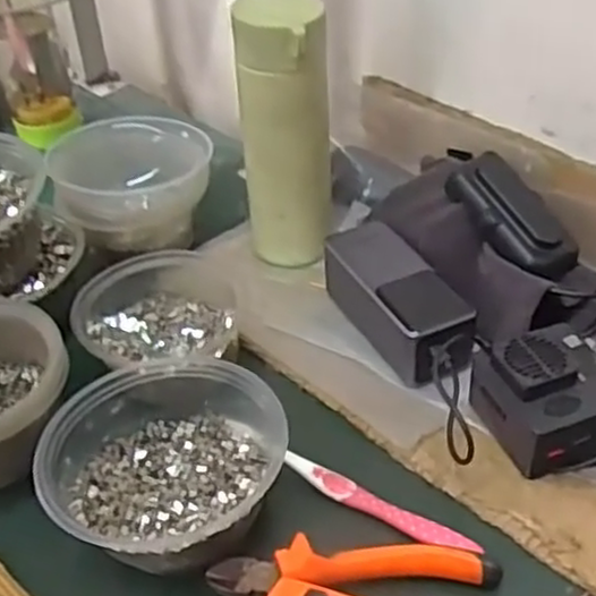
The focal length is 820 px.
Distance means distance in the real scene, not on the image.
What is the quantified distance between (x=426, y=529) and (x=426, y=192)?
0.269 meters

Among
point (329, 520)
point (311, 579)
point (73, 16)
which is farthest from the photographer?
point (73, 16)

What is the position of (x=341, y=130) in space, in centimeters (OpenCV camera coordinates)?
(4.1, -15.3, 77.0)

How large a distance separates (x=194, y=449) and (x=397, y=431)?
0.129 metres

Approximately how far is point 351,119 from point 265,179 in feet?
0.572

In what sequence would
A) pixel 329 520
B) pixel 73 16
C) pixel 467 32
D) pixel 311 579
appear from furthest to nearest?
pixel 73 16 → pixel 467 32 → pixel 329 520 → pixel 311 579

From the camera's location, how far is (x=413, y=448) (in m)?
0.512

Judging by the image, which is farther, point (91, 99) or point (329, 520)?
point (91, 99)

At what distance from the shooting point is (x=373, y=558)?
0.433 meters

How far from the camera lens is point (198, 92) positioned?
3.151ft

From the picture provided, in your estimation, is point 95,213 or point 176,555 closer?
point 176,555

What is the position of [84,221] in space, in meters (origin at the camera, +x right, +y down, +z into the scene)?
(-0.162, -0.057, 0.647)

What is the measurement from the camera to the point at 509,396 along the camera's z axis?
48.9 centimetres

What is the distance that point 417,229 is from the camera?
606 millimetres

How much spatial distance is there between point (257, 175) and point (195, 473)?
240mm

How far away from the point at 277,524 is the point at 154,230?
26.4cm

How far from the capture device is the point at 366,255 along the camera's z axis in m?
0.601

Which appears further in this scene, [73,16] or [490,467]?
[73,16]

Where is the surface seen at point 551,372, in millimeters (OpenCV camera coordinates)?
(149, 44, 475)

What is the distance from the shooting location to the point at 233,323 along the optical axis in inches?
22.43

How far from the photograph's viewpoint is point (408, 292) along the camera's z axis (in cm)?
55.9

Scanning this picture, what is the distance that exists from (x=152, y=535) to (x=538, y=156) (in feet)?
1.273

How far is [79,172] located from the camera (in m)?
0.636
